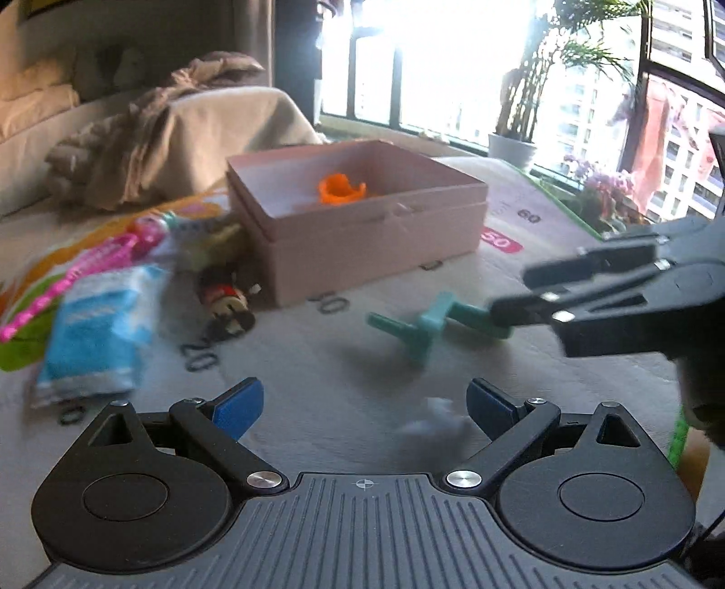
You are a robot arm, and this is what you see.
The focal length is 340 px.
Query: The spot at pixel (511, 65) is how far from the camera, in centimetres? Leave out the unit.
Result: 150.4
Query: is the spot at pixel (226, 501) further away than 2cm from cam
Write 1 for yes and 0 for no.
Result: 1
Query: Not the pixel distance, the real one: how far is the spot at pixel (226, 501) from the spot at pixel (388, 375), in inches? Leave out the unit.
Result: 5.8
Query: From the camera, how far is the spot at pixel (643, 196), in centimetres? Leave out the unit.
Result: 136.6
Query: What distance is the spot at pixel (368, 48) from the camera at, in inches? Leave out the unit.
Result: 101.8
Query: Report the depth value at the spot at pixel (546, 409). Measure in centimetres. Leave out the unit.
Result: 8.5
